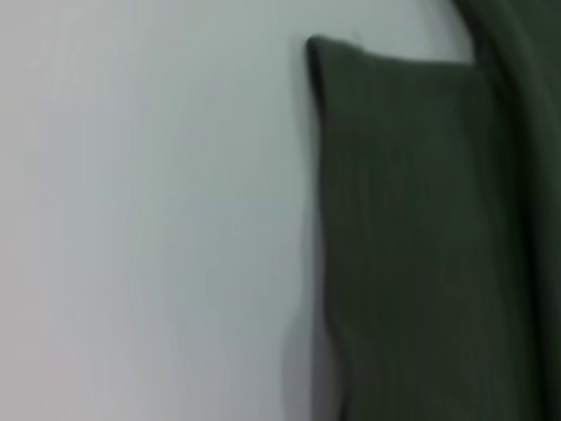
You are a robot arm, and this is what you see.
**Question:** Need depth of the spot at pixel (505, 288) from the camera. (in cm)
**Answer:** The spot at pixel (505, 288) lies at roughly 27.4 centimeters from the camera.

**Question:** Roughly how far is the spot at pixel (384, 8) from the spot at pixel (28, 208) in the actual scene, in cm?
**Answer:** The direct distance between the spot at pixel (384, 8) and the spot at pixel (28, 208) works out to 16.8 centimeters.

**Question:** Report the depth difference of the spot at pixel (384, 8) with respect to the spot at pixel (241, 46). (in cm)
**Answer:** Relative to the camera, the spot at pixel (384, 8) is deeper than the spot at pixel (241, 46) by 5.1 centimeters.

